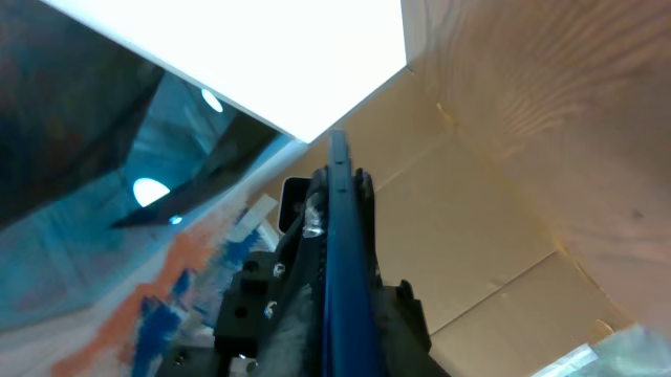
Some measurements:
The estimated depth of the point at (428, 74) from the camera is 80.5 cm.
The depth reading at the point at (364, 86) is 89.8 cm.
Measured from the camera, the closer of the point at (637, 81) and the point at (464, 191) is the point at (637, 81).
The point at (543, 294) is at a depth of 82.8 cm.
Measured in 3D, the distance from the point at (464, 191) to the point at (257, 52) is 61.8 cm.
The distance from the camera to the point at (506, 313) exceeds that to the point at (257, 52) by 31.1 cm.
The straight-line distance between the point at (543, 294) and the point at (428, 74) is 60.6 cm.
